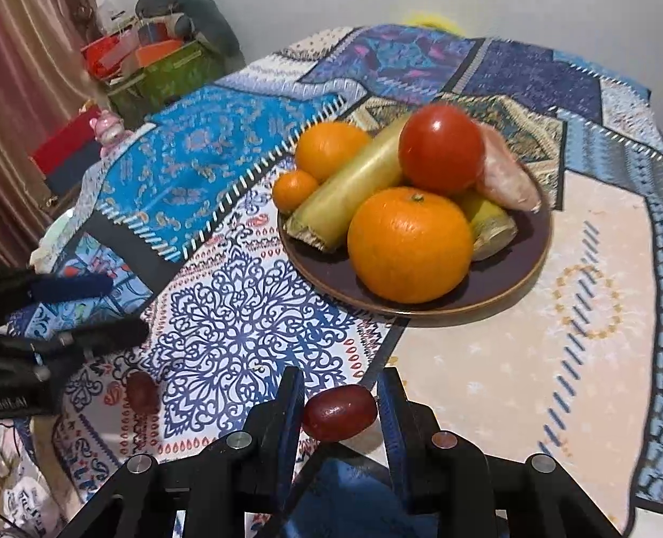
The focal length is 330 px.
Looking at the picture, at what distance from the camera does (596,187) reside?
8.87 inches

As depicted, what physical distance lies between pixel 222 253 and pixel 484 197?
18.2 centimetres

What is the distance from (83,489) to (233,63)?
175.0 cm

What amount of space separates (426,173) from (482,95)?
28.4 cm

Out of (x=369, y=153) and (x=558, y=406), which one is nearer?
(x=558, y=406)

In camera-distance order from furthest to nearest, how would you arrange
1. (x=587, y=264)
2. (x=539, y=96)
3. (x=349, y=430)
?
(x=539, y=96) → (x=587, y=264) → (x=349, y=430)

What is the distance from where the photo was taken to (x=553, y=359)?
15.1 cm

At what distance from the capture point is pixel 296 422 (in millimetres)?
92

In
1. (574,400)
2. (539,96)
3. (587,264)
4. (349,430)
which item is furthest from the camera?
(539,96)

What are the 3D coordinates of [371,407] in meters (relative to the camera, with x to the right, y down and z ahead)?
(0.015, 0.050, 0.112)

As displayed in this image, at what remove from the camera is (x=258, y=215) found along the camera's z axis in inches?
9.83

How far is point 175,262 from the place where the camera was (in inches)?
9.69

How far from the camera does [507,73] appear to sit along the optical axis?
0.36m

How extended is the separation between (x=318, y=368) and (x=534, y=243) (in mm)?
151

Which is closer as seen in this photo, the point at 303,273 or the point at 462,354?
the point at 462,354

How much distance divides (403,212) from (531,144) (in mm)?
231

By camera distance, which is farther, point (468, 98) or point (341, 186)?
point (468, 98)

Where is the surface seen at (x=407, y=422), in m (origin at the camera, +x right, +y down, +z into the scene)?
(0.021, 0.042, 0.082)

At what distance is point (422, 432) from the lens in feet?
0.25

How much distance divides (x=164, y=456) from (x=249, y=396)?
61 mm

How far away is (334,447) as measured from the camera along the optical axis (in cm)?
13.9

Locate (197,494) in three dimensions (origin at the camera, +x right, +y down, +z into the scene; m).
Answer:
(-0.029, 0.046, 0.053)

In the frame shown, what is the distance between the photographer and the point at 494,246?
0.575 ft
